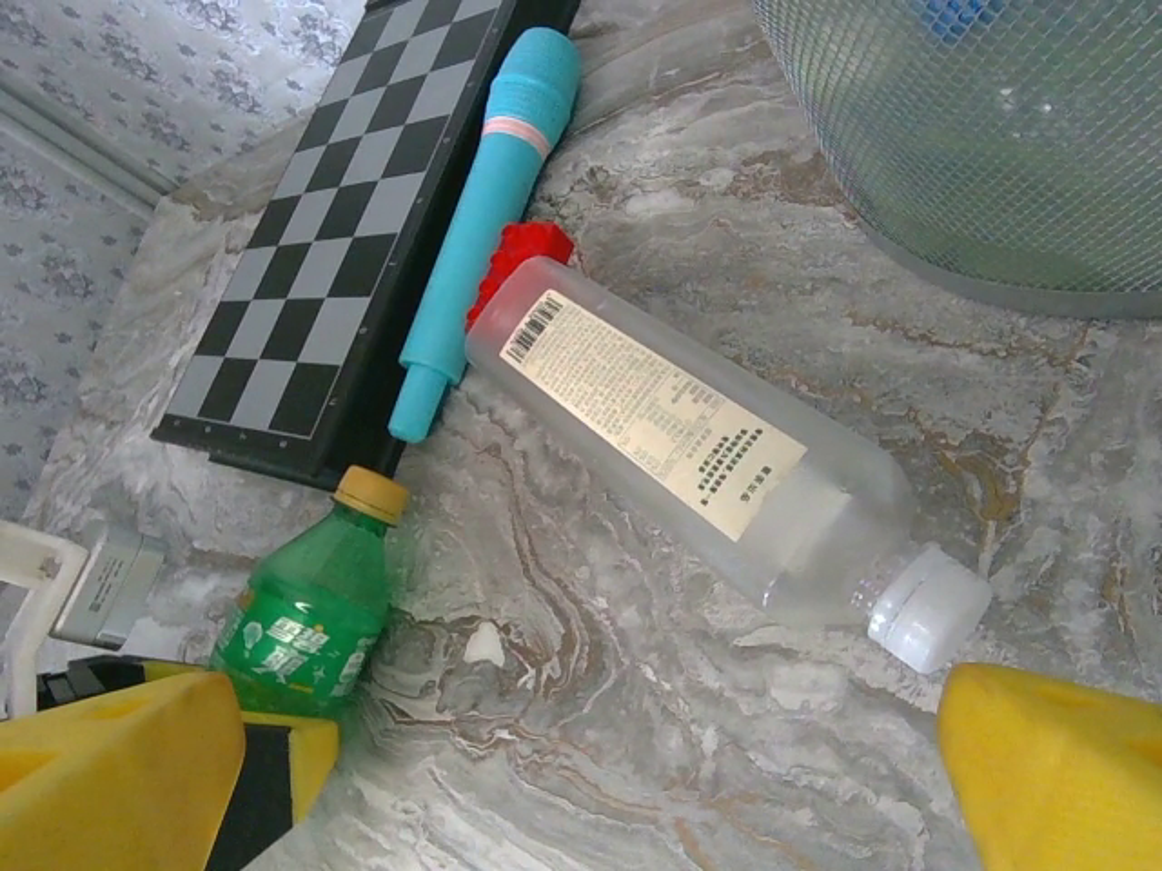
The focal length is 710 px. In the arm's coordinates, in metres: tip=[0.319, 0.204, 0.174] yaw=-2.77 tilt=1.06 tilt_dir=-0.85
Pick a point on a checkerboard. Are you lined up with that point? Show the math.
Checkerboard: at (311, 238)
Going straight down, the gripper lands at: (869, 770)
Gap right in the picture ≈ -0.249 m
Gap up in the picture ≈ 0.301 m
Picture right, in the arm's axes = (cos(yaw), sin(yaw)) = (cos(-2.77), sin(-2.77)) = (-0.932, -0.363)
Picture up, in the arm's axes = (-sin(yaw), cos(yaw)) = (0.363, -0.932)
Move = gap right × picture right + gap up × picture up = -0.249 × (-0.932, -0.363) + 0.301 × (0.363, -0.932) = (0.341, -0.190) m
Goal = tip + move = (0.319, 0.204) + (0.341, -0.190) = (0.660, 0.014) m
Distance to move = √(0.341² + (-0.190)²) = 0.390 m
Lined up (within 0.02 m)? 0.390 ≥ 0.02, so no
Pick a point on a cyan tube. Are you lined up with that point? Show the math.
Cyan tube: at (492, 218)
Going straight down, the gripper lands at: (869, 770)
Gap right in the picture ≈ -0.122 m
Gap up in the picture ≈ 0.261 m
Picture right, in the arm's axes = (cos(yaw), sin(yaw)) = (cos(-2.77), sin(-2.77)) = (-0.932, -0.363)
Picture up, in the arm's axes = (-sin(yaw), cos(yaw)) = (0.363, -0.932)
Move = gap right × picture right + gap up × picture up = -0.122 × (-0.932, -0.363) + 0.261 × (0.363, -0.932) = (0.208, -0.199) m
Goal = tip + move = (0.319, 0.204) + (0.208, -0.199) = (0.527, 0.005) m
Distance to move = √(0.208² + (-0.199)²) = 0.288 m
Lined up (within 0.02 m)? 0.288 ≥ 0.02, so no
